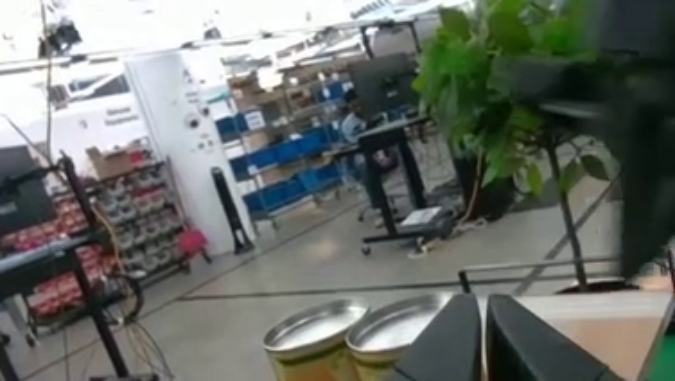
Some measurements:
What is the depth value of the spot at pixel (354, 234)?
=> The range from the camera to the spot at pixel (354, 234) is 508 centimeters.
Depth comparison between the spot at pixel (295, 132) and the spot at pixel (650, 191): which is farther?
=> Between the spot at pixel (650, 191) and the spot at pixel (295, 132), the one that lies farther from the camera is the spot at pixel (295, 132).
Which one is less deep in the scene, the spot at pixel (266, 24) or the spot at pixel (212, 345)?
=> Comparing the spot at pixel (266, 24) with the spot at pixel (212, 345), the nearer to the camera is the spot at pixel (212, 345).
